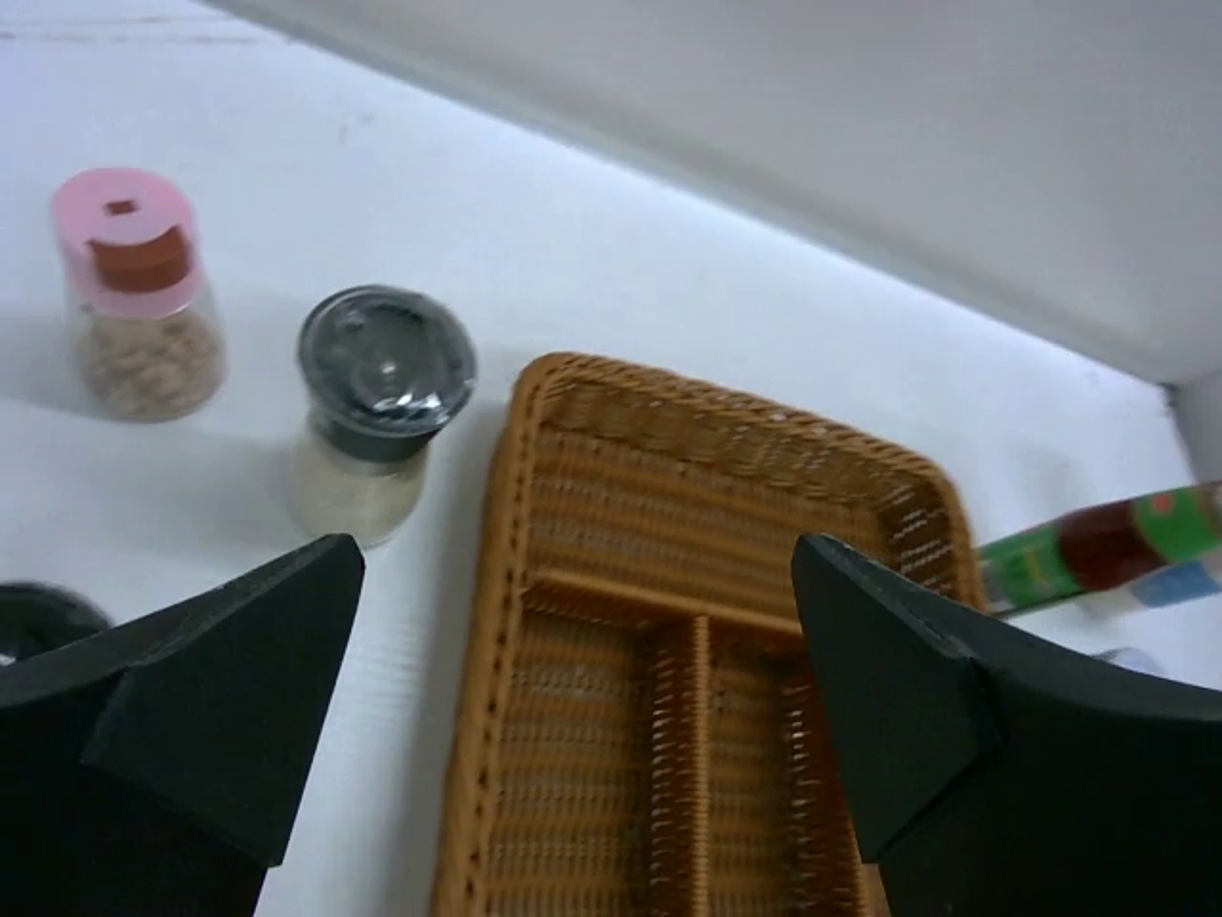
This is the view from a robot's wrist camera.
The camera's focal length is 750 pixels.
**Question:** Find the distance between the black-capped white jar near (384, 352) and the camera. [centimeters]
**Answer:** The depth is 26.4 centimeters.

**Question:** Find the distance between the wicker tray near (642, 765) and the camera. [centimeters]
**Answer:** The depth is 36.4 centimeters.

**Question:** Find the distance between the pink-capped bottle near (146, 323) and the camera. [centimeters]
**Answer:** The depth is 29.5 centimeters.

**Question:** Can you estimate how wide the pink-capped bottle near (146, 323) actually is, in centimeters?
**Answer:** 5.0 centimeters wide.

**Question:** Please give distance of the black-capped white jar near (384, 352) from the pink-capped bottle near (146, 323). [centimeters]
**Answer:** Close to 11.0 centimeters.

